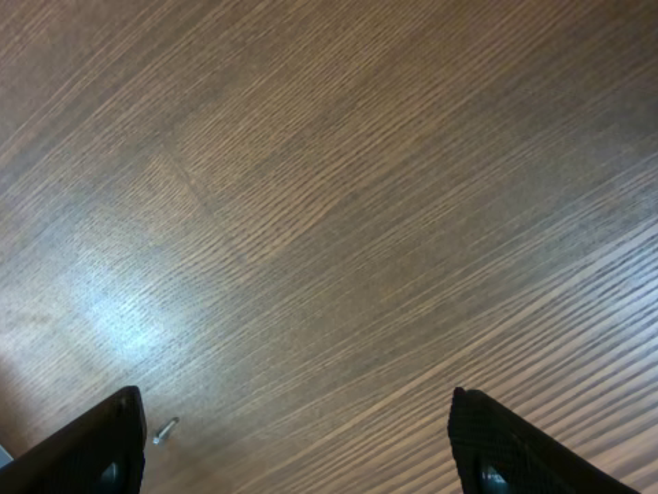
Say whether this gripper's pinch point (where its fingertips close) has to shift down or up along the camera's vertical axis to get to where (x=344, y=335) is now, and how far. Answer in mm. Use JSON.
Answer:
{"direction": "down", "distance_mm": 23}

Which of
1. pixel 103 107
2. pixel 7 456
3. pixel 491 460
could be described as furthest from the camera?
pixel 7 456

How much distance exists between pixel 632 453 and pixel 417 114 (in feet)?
0.83

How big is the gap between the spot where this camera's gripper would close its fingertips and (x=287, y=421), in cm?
23.0

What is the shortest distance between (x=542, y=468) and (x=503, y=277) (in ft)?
0.75

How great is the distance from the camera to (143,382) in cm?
31.2

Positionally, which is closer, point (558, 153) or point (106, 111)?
point (558, 153)

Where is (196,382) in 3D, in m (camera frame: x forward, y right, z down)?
(0.308, -0.093, 0.095)

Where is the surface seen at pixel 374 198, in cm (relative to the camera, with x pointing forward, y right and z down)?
(27.7, 2.8, -3.0)

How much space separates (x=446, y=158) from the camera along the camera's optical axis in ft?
0.88

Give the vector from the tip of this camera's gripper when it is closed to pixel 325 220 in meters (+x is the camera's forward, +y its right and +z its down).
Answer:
(0.187, 0.002, -0.051)

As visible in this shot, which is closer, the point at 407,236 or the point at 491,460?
the point at 491,460

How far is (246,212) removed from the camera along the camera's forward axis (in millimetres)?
286

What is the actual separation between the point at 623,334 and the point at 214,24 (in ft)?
1.03

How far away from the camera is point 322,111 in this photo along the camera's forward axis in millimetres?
272

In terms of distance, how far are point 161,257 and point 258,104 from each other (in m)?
0.12

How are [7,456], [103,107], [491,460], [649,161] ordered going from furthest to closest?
[7,456] > [103,107] > [649,161] > [491,460]

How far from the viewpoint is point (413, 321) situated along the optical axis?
0.941 ft

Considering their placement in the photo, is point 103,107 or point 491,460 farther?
point 103,107

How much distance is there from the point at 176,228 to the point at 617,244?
273mm

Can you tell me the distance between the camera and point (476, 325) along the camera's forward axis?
0.930ft

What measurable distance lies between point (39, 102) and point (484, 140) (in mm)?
289

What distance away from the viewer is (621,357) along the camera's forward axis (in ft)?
0.91

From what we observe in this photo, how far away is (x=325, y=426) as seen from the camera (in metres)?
0.30

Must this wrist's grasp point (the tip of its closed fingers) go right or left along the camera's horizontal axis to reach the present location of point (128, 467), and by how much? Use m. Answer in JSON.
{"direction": "left", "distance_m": 0.034}

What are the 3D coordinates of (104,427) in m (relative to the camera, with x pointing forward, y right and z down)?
(0.073, -0.038, 0.030)

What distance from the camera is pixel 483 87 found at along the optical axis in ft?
0.86
